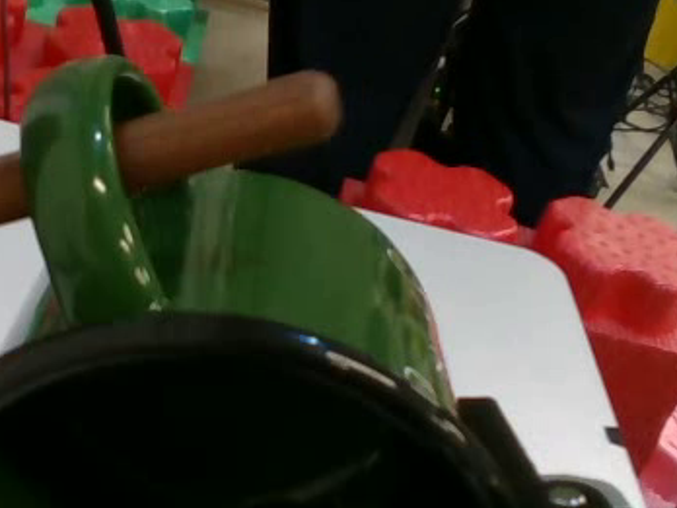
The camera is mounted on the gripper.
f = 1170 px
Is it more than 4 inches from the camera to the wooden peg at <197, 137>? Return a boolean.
True
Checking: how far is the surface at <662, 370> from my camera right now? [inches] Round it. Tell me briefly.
In camera coordinates, the surface at <662, 370> has a depth of 38 inches.
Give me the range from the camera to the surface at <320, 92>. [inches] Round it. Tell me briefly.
The camera is separated from the surface at <320, 92> by 6 inches.
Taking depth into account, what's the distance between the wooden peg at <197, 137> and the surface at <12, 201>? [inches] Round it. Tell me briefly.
Between the wooden peg at <197, 137> and the surface at <12, 201>, the distance is 1 inch.
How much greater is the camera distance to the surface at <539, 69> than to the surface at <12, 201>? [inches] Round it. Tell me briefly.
The surface at <539, 69> is farther from the camera than the surface at <12, 201> by 37 inches.
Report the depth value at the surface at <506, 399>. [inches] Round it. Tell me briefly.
The range from the camera to the surface at <506, 399> is 26 inches.
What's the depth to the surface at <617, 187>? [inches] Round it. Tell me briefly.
Along the camera's viewing axis, the surface at <617, 187> is 91 inches out.
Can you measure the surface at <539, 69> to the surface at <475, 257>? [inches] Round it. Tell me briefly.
A string stretched from the surface at <539, 69> to the surface at <475, 257> would measure 14 inches.
